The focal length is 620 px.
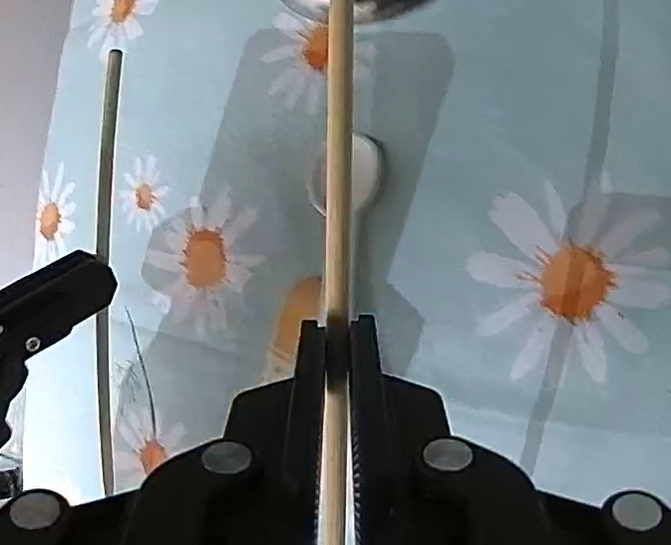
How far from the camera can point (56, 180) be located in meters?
0.334

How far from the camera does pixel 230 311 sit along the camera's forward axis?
0.256 meters

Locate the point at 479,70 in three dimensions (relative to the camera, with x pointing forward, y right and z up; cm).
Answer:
(19.8, 5.0, 6.8)

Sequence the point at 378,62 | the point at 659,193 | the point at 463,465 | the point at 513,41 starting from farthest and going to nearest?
the point at 378,62 > the point at 513,41 > the point at 659,193 > the point at 463,465

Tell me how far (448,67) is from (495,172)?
4.2cm

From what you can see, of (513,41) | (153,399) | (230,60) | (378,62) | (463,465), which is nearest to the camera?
(463,465)

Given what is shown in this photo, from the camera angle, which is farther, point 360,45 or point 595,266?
point 360,45

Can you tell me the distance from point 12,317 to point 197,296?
0.097 m

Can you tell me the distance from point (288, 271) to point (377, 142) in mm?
61

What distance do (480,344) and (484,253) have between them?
0.098 ft

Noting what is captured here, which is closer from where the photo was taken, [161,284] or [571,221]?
[571,221]

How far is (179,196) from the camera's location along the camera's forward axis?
0.274 meters

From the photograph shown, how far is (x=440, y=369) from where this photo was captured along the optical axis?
205 millimetres

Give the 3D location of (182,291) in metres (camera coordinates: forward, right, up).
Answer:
(0.271, -0.069, -0.009)

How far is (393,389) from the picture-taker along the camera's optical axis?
0.329 feet

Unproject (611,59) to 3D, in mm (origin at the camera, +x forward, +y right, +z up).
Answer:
(173, 89, 66)

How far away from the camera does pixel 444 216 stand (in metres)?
0.205

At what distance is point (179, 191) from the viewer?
10.81 inches

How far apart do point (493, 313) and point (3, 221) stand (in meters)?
1.456

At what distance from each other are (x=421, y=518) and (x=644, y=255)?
0.129 meters

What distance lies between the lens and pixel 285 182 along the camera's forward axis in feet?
0.791

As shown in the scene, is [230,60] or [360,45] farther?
[230,60]

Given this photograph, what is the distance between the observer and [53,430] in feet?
1.089
